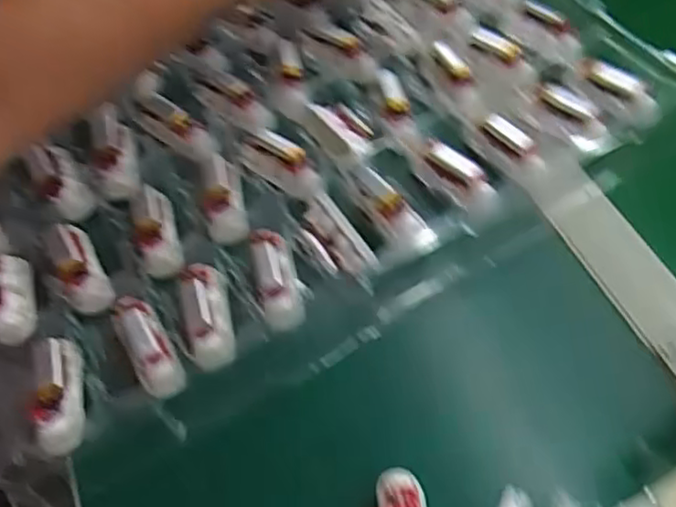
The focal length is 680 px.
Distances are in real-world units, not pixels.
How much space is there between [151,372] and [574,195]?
268 millimetres

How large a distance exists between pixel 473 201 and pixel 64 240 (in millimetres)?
241

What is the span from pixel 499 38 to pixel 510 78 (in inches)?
1.40

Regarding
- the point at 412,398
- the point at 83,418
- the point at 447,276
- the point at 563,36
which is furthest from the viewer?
the point at 563,36

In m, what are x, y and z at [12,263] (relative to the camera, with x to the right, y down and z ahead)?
(-0.193, 0.006, 0.413)

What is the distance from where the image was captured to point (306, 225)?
1.331 ft

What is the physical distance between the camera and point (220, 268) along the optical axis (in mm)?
401

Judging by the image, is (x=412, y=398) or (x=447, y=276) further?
(x=412, y=398)

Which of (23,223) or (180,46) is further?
(180,46)

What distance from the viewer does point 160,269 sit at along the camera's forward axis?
0.41m

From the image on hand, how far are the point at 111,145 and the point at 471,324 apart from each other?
0.26 meters

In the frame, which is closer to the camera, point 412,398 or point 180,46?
point 412,398

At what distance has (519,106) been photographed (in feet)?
1.47

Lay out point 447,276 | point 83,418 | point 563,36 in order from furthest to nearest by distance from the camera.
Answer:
point 563,36
point 447,276
point 83,418

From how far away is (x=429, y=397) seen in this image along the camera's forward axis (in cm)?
43.1

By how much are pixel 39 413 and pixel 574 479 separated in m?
0.32

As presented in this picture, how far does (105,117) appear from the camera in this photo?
17.96 inches

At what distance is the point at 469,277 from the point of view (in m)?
0.40

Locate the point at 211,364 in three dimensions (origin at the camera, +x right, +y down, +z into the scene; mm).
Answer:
(-68, 60, 369)

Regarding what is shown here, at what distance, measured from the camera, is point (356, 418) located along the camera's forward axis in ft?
1.44

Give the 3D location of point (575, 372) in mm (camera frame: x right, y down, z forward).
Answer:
(149, 74, 418)

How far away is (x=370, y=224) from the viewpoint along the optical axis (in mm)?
397

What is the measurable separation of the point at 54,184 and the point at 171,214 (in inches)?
3.01
